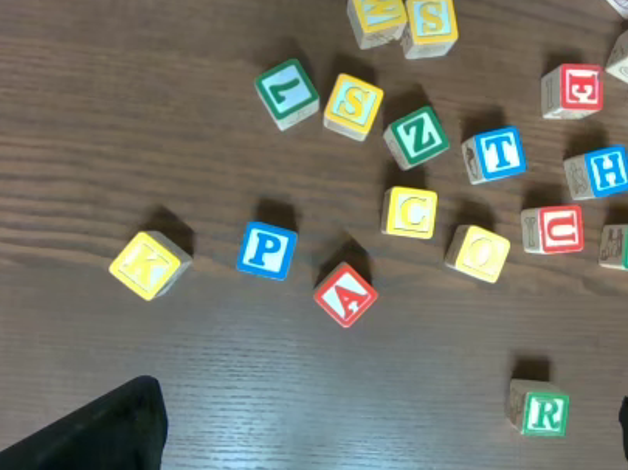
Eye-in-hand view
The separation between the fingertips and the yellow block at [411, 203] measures 230 mm.
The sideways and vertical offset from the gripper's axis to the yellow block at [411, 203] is 14 mm right and 54 mm down.
